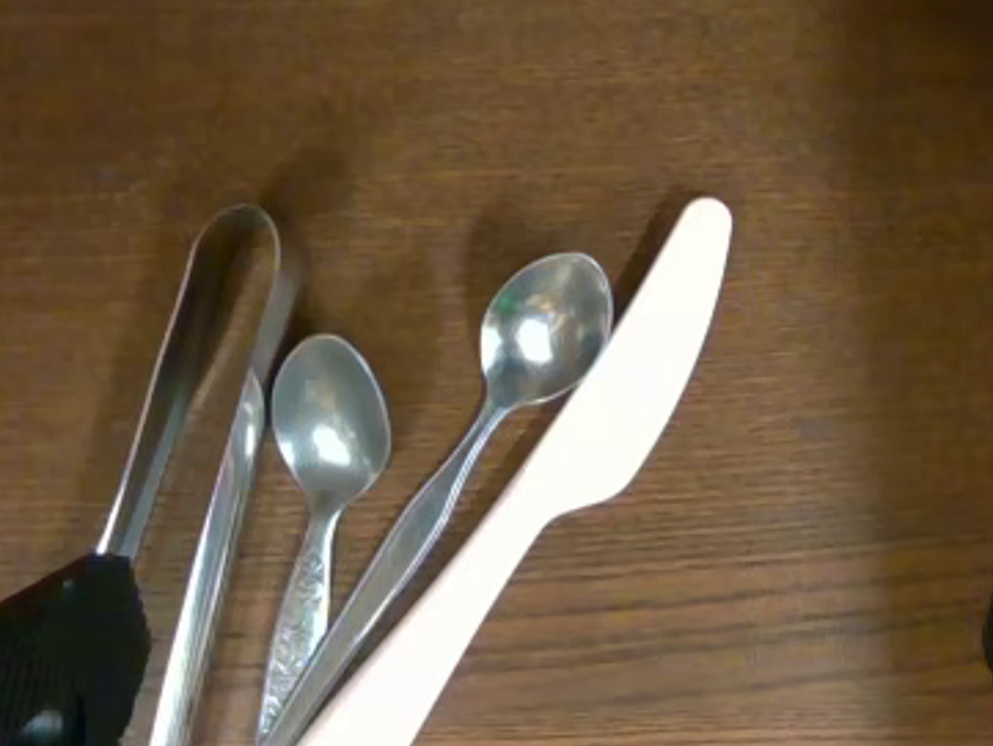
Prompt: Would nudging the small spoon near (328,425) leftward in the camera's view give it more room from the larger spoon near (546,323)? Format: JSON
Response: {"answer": "yes"}

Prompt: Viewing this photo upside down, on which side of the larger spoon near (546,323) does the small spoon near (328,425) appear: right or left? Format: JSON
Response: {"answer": "right"}

